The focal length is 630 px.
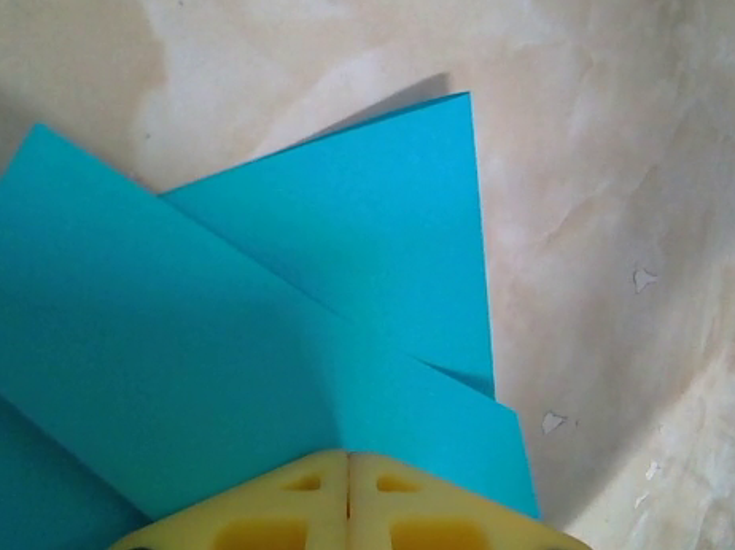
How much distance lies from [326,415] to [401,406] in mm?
15

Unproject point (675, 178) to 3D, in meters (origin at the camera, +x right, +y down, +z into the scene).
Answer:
(0.086, -0.027, 0.177)

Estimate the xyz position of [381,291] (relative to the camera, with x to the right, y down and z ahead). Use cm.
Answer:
(0.2, 0.2, 9.0)

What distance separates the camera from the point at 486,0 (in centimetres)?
10.2

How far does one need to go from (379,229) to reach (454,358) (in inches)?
1.16

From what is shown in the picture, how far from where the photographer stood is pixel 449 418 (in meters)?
0.104

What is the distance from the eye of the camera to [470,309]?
105mm

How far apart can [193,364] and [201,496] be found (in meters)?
0.017

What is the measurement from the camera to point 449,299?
0.101m

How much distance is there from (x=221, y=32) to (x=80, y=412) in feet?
0.143

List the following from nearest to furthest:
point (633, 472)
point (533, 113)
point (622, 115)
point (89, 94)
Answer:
point (89, 94)
point (533, 113)
point (622, 115)
point (633, 472)

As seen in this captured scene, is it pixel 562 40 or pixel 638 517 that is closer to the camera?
pixel 562 40

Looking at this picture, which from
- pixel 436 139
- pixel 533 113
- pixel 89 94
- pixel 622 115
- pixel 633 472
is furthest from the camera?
pixel 633 472

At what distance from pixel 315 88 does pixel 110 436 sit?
0.048 meters

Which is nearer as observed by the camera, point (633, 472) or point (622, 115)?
point (622, 115)

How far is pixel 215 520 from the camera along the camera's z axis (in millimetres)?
71

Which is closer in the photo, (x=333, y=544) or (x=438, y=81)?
(x=333, y=544)

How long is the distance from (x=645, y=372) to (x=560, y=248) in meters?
0.073

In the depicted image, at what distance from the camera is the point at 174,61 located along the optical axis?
6.6 cm

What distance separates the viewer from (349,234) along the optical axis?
84mm

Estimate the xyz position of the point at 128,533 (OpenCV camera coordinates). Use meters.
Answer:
(-0.027, 0.029, 0.070)

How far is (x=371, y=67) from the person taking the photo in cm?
8.7

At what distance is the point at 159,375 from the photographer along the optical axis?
6.7 cm
